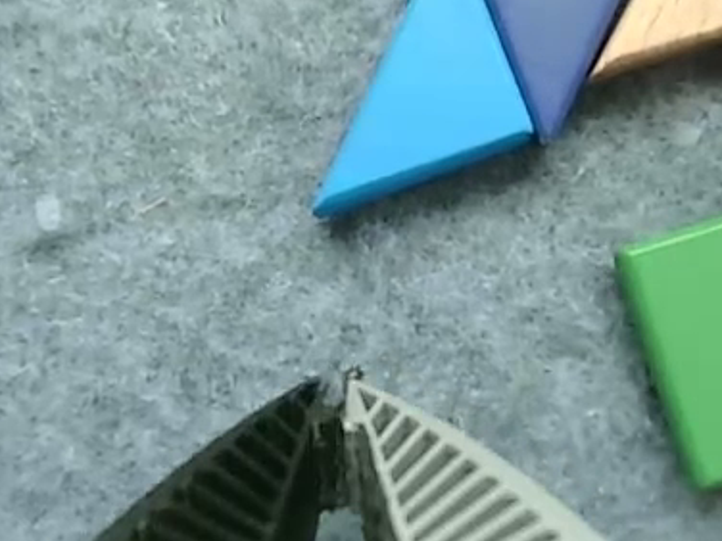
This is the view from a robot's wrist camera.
What's the camera depth reading for pixel (277, 292)? [cm] Leave out the unit.

13.6

What's the camera depth reading for pixel (89, 403)? [cm] Leave out the unit.

13.9

What's the camera depth reading for the light blue triangle at (438, 98)? [cm] Leave out the unit.

12.5

What's the camera depth reading for pixel (338, 478)? [cm] Leave out the unit.

12.2

What's the camera depth reading for pixel (58, 108)? [cm] Leave out the unit.

14.2

What's the camera depth reading for pixel (682, 263)? [cm] Leave out the unit.

11.9

How far into the scene is pixel (260, 438), counting from the camera? [cm] Leave out the unit.

11.5

